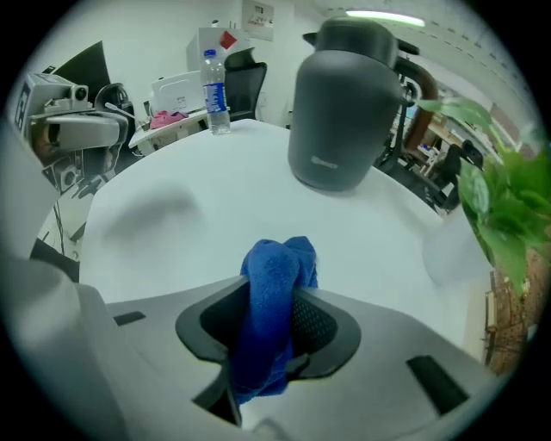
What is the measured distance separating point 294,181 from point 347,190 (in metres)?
0.092

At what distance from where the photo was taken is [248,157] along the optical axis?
0.826ft

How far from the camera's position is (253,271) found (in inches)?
3.79

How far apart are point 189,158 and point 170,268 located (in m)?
0.249

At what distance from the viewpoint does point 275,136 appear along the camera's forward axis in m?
0.332

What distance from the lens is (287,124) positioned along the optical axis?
2.246m

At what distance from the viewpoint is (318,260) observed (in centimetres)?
13.0

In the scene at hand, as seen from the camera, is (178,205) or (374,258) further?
(178,205)

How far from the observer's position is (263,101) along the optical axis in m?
1.600

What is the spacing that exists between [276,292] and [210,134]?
450 millimetres

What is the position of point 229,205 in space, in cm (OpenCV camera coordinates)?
(-6.1, -1.5, 17.0)

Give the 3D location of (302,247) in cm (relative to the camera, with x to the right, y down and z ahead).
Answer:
(2.9, 3.2, 12.8)

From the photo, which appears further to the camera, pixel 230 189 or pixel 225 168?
pixel 225 168

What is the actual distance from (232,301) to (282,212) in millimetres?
118

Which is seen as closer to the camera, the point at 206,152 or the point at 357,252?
the point at 357,252

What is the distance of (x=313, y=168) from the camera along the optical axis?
15.4 centimetres

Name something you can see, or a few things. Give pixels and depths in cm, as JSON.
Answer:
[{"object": "blue cloth", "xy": [272, 302], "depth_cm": 8.1}]

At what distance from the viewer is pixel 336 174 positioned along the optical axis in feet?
0.488
